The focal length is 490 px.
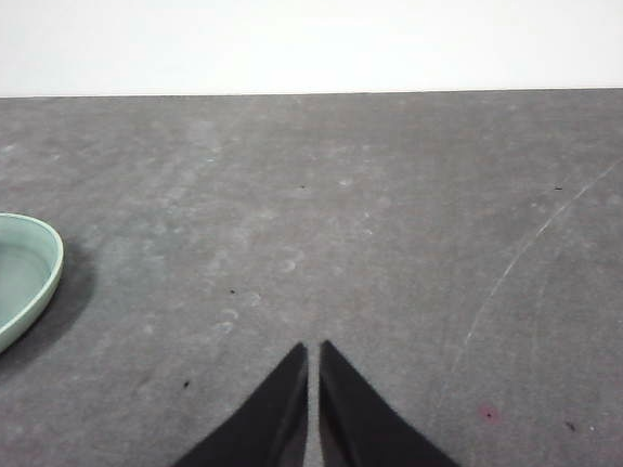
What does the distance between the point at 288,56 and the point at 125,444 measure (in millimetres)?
567

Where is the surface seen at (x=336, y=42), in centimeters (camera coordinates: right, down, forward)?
(3.4, -25.7, 66.3)

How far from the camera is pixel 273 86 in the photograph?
70.6 cm

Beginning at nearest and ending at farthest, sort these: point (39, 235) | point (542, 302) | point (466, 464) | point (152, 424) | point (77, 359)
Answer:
point (466, 464)
point (152, 424)
point (77, 359)
point (542, 302)
point (39, 235)

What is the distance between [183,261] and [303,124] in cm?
29.9

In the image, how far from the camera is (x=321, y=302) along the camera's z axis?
0.320 m

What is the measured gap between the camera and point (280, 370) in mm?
104

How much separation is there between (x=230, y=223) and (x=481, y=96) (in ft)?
1.373

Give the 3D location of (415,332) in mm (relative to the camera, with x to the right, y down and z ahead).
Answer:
(63, 60, 294)

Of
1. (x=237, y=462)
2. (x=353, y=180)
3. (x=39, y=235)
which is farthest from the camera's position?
(x=353, y=180)

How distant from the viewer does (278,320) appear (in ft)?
1.008

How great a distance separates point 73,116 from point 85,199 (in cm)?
27.6

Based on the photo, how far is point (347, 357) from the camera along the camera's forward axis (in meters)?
0.279

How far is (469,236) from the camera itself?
0.377 metres

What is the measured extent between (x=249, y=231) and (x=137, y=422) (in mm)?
184

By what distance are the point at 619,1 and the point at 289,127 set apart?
427 mm

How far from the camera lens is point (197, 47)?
688 mm

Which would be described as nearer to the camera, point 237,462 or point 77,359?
point 237,462

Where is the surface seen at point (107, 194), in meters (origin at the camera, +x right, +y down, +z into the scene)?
(-0.195, -0.037, 0.469)

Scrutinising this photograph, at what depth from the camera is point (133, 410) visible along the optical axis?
0.254 m

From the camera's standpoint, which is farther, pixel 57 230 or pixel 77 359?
pixel 57 230

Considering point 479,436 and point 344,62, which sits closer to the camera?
point 479,436

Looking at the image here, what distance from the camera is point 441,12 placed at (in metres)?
0.628
